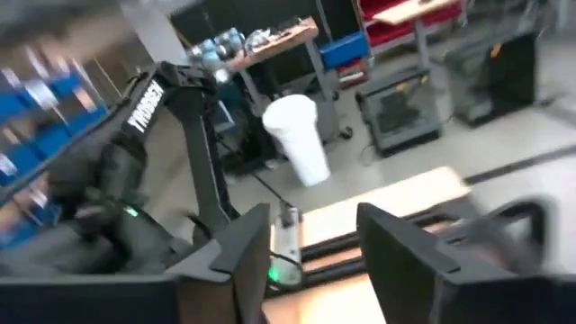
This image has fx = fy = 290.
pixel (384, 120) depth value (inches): 84
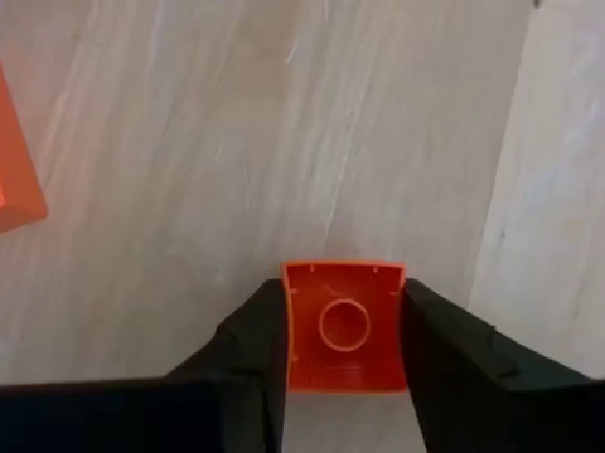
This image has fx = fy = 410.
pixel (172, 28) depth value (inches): 5
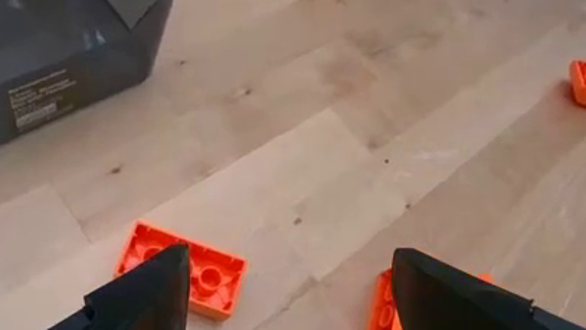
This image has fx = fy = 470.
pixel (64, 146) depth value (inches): 11
